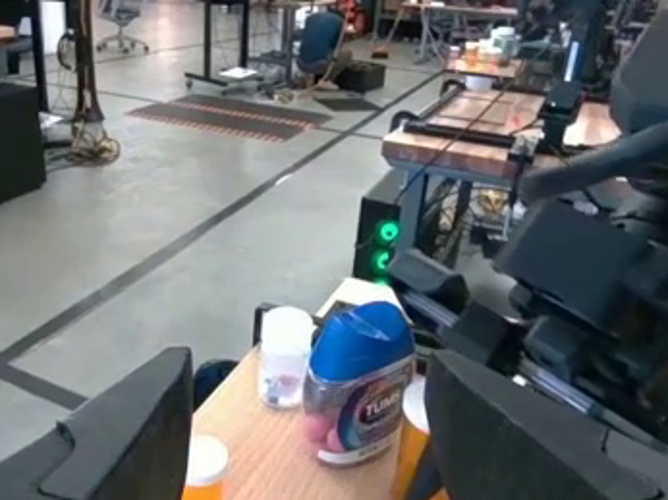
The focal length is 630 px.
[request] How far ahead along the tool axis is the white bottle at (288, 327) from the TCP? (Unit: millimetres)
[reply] Roughly 277 millimeters
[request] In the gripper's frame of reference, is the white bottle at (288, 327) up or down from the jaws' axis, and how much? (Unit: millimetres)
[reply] Down by 119 millimeters
